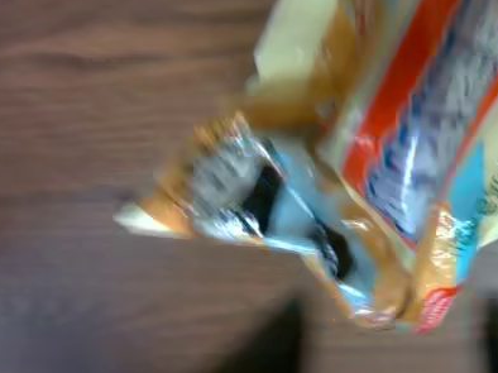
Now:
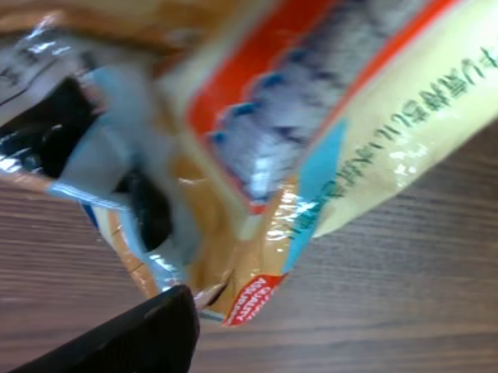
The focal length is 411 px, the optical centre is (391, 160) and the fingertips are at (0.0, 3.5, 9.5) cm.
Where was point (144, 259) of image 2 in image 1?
[338, 289]
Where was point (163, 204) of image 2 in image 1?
[342, 244]
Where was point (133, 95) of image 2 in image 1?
[302, 164]
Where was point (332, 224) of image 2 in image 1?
[495, 235]
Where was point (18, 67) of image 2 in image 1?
[233, 160]
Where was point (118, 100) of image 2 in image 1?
[293, 170]
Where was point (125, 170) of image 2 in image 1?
[311, 221]
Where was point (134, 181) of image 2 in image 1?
[318, 230]
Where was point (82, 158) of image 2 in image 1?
[281, 218]
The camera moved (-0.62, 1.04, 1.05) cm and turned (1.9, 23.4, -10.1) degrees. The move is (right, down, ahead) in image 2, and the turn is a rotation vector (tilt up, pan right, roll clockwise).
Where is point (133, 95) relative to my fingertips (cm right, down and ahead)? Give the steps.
Match in image 1: (302, 164)
Lens distortion: small
Without the rotation = (302, 164) rotated by (-1.9, -23.4, 10.1) degrees = (97, 144)
Parallax in y = 144 - 95 = 49 px
Pixels from centre = 144 - 160 = -16 px
Depth = (focal length · move down - pixels from centre · move ahead) / parallax = (411 · 1.04 - (-16) · 1.05) / 49 = (427.44 - (-16.8)) / 49 = 444.24 / 49 = 9.1 cm
Right of the camera = (x - centre x) · depth / focal length = (133 - 391) · 9.1 / 411 = -5.7 cm
Down from the camera = (y - centre y) · depth / focal length = (95 - 160) · 9.1 / 411 = -1.4 cm
From the fingertips = (right, down, depth) - fingertips = (-5.7, -1.4, 9.1) - (0.0, 3.5, 9.5) = (-5.7, -4.9, -0.4) cm
Between the fingers? no
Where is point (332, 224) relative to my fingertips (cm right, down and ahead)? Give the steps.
Match in image 1: (495, 235)
Lens distortion: small
Without the rotation = (495, 235) rotated by (-1.9, -23.4, 10.1) degrees = (309, 250)
Parallax in y = 250 - 224 = 26 px
Pixels from centre = 250 - 160 = 90 px
Depth = (focal length · move down - pixels from centre · move ahead) / parallax = (411 · 1.04 - 90 · 1.05) / 26 = (427.44 - 94.5) / 26 = 332.94 / 26 = 12.8 cm
Right of the camera = (x - centre x) · depth / focal length = (332 - 391) · 12.8 / 411 = -1.8 cm
Down from the camera = (y - centre y) · depth / focal length = (224 - 160) · 12.8 / 411 = 2.0 cm
From the fingertips = (right, down, depth) - fingertips = (-1.8, 2.0, 12.8) - (0.0, 3.5, 9.5) = (-1.8, -1.5, 3.3) cm
Between the fingers? no
